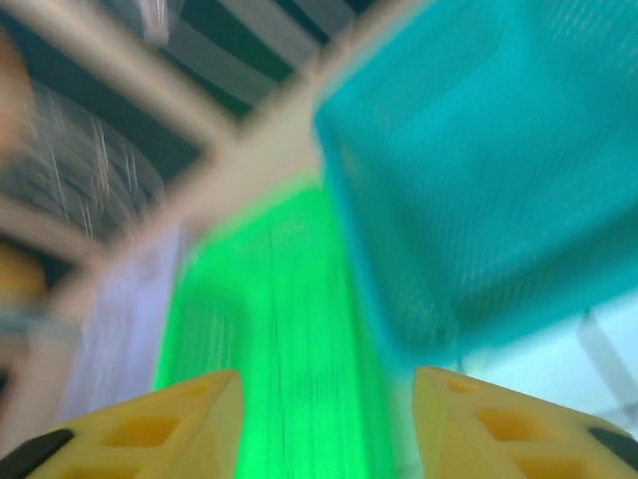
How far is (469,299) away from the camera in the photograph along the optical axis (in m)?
0.342

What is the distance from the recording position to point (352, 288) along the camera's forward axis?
1.396 feet

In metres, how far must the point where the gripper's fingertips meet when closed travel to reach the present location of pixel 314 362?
0.343

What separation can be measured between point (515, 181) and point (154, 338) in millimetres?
600

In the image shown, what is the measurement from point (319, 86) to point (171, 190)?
284 mm

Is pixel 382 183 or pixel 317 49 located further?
pixel 317 49

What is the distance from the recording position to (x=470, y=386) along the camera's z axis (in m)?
0.078

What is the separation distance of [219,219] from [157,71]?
0.265 meters

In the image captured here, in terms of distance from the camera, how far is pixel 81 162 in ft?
1.849

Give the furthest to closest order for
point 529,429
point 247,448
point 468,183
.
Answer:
point 247,448
point 468,183
point 529,429

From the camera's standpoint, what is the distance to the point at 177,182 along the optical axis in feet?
2.011

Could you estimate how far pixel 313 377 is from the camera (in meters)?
0.415

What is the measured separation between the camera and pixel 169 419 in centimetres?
7.0

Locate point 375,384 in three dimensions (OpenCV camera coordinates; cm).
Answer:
(5.3, 13.1, 36.6)

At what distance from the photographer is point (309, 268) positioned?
494 mm

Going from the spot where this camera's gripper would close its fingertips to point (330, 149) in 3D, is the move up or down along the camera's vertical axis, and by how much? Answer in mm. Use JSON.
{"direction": "up", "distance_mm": 131}

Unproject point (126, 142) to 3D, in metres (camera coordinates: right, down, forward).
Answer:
(-0.270, -0.142, 0.549)

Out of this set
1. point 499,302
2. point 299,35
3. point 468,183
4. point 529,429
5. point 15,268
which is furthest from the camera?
point 15,268

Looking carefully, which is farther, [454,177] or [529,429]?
[454,177]

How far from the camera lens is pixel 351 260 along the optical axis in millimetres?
309

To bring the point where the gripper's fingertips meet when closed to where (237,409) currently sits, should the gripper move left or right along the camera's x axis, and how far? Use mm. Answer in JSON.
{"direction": "left", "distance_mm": 21}

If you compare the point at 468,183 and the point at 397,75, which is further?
the point at 397,75

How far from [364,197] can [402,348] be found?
169mm

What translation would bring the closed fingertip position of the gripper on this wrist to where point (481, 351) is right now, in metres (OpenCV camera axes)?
(0.090, 0.026, 0.128)

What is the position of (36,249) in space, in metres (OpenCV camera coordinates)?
(-0.498, 0.011, 0.687)

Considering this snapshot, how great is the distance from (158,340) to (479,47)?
0.632 meters

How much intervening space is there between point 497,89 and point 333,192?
0.226m
